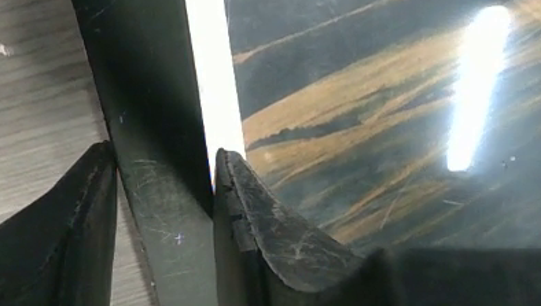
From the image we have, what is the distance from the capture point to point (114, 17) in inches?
4.81

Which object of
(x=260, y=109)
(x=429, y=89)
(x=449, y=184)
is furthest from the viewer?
(x=449, y=184)

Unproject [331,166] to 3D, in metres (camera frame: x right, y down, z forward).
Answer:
(0.019, 0.004, 0.196)

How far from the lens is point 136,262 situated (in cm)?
20.3

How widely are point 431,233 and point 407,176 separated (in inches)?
1.60

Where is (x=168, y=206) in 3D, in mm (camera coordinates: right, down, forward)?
(-28, 15, 164)

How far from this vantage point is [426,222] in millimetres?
237

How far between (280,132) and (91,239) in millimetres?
92

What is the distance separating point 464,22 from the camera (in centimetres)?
17.4

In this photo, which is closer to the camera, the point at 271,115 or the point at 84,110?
the point at 84,110

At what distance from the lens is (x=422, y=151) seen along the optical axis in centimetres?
20.8

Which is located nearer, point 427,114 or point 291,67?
point 291,67

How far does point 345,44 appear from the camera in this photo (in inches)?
6.46

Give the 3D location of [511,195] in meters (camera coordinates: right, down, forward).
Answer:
(0.090, 0.015, 0.246)

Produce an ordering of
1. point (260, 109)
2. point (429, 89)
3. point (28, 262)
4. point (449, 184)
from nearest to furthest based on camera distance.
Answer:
point (28, 262) → point (260, 109) → point (429, 89) → point (449, 184)

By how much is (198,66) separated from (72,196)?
5.6 centimetres

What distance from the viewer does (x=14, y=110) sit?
0.143 meters

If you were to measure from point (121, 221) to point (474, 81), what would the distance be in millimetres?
118

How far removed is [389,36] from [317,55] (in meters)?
0.021

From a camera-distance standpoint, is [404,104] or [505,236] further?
[505,236]

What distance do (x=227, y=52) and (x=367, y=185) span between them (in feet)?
0.264

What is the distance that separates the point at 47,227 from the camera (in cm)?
8.8

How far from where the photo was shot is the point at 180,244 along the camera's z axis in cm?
17.6
